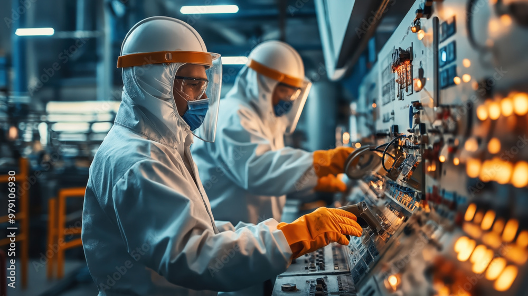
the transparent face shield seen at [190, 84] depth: 1.49 m
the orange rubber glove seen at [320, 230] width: 0.10 m
